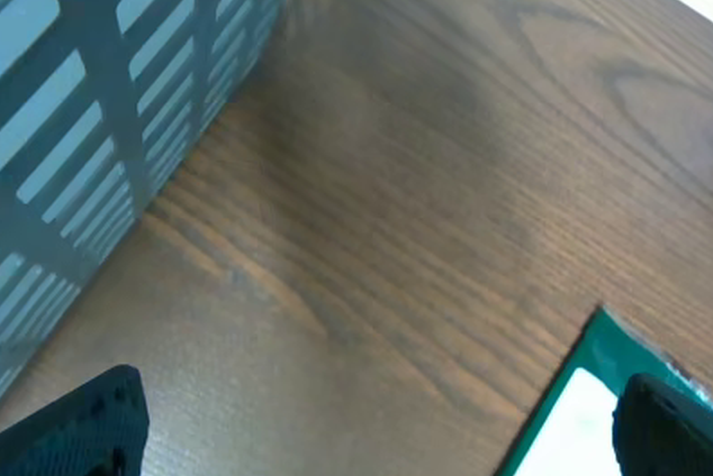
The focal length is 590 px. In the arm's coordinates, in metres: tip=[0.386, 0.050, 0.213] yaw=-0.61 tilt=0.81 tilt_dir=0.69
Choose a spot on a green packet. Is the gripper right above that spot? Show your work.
Green packet: pixel (559, 475)
Spot straight below the gripper: (256, 392)
Offset right in the picture ≈ 0.167 m
Offset up in the picture ≈ -0.044 m
Picture right, in the arm's axes = (cos(yaw), sin(yaw)) = (cos(-0.61), sin(-0.61)) = (0.820, -0.573)
Picture up, in the arm's axes = (-sin(yaw), cos(yaw)) = (0.573, 0.820)
Move = offset right × picture right + offset up × picture up = 0.167 × (0.820, -0.573) + (-0.044) × (0.573, 0.820) = (0.112, -0.132) m
New position = tip + move = (0.386, 0.050) + (0.112, -0.132) = (0.498, -0.082) m
Length of the move = √(0.112² + (-0.132)²) = 0.173 m
Lined up (within 0.02 m)? 0.173 ≥ 0.02, so no
